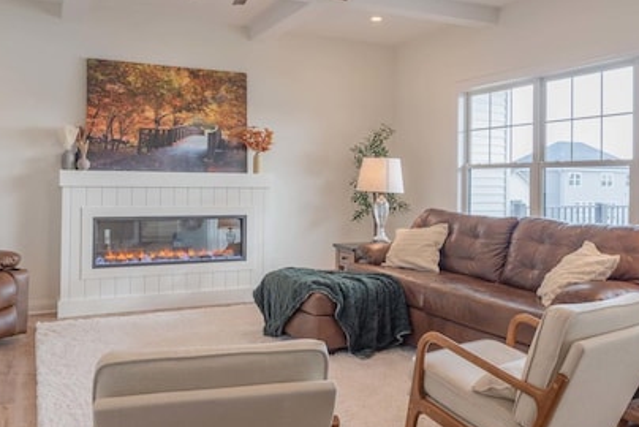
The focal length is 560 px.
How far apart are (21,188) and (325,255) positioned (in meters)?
3.24

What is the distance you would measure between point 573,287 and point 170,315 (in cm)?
336

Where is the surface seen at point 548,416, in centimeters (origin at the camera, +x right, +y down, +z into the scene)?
(79, 70, 204)

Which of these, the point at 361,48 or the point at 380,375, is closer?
the point at 380,375

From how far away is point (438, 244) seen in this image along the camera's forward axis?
15.7 ft

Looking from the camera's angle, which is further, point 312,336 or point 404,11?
point 404,11

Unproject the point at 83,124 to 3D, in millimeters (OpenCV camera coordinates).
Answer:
(-2249, -852, 5252)

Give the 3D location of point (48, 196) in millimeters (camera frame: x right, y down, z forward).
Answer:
(-2528, -158, 5181)

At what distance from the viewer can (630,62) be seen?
437 cm

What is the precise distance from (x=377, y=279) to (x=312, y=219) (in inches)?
90.3

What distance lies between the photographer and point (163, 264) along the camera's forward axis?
18.1ft

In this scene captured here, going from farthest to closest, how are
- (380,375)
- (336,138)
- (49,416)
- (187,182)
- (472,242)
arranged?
(336,138) > (187,182) > (472,242) > (380,375) > (49,416)

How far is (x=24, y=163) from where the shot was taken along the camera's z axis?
5077 mm

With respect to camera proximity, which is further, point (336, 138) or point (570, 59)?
point (336, 138)

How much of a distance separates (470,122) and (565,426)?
4.22 meters

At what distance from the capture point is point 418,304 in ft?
13.6

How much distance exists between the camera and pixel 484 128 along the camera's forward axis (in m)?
5.80

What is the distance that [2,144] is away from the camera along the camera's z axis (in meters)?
4.99

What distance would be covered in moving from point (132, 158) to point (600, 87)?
4237 mm

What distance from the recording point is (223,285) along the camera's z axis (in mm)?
5798

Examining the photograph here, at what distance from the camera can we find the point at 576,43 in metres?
4.64

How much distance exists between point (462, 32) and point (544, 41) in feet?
3.48

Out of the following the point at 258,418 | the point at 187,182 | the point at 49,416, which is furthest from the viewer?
the point at 187,182
